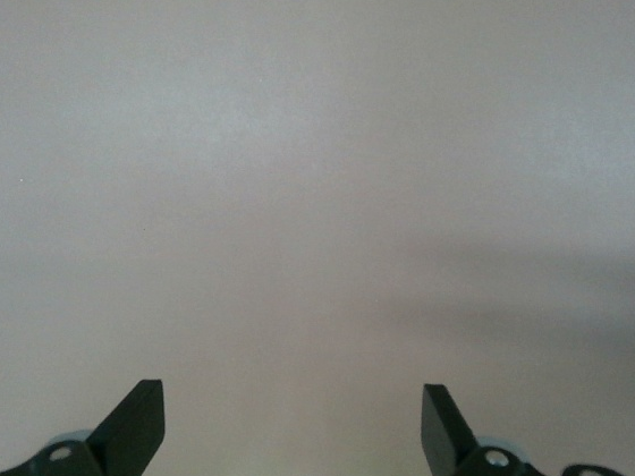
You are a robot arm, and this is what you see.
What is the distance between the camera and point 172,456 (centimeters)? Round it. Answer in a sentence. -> The depth of point 172,456 is 69 cm.
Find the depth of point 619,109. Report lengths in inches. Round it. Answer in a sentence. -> Looking through the camera, point 619,109 is about 23 in away.
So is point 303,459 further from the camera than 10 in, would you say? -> yes
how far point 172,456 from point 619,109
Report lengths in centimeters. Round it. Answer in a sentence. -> The distance separating point 172,456 and point 619,109 is roughly 82 cm.
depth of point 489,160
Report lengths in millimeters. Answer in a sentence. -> Relative to the camera, point 489,160 sits at a depth of 593 mm.
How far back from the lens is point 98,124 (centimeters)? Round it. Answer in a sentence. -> Measured from the camera, point 98,124 is 63 cm away.
